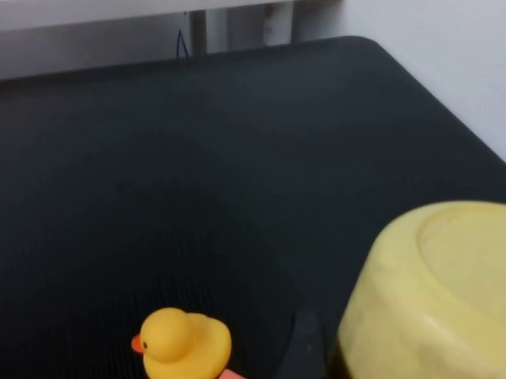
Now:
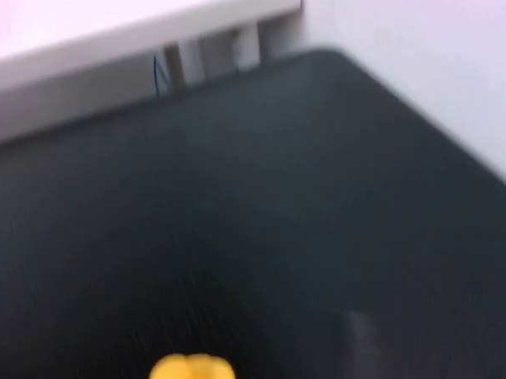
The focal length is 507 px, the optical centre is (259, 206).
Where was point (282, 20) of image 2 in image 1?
[319, 5]
